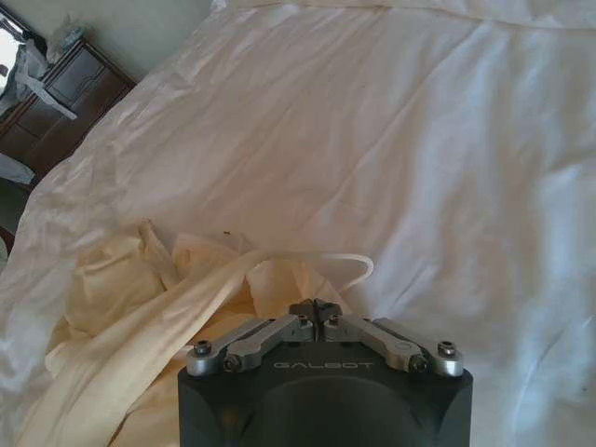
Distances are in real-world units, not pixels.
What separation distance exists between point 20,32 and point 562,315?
3574 millimetres

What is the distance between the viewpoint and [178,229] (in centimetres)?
51.4

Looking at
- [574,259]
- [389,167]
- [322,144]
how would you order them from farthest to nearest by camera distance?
[322,144] > [389,167] > [574,259]

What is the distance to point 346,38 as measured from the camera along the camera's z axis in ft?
1.596

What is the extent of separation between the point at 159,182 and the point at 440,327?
0.557 metres

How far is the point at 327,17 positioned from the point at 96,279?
1.753 ft

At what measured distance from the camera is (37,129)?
2.592m

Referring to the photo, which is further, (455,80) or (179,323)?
(455,80)

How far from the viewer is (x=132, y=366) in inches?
10.13

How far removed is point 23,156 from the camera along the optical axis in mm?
2633

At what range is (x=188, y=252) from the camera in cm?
41.9

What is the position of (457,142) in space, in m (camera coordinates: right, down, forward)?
(0.129, -0.066, 0.284)

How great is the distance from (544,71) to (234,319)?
0.300 metres

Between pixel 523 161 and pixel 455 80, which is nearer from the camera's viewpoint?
pixel 523 161

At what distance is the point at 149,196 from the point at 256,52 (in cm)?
33.7

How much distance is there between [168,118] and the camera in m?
0.858

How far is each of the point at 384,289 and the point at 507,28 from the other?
0.828ft

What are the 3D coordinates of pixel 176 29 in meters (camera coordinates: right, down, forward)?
(-1.001, -1.689, 3.085)

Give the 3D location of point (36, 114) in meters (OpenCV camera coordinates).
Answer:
(-1.818, -0.799, 2.551)

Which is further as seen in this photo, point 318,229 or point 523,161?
point 318,229

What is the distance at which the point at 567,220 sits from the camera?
8.21 inches

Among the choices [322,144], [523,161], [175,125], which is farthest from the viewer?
[175,125]

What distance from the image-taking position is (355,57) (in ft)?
1.455
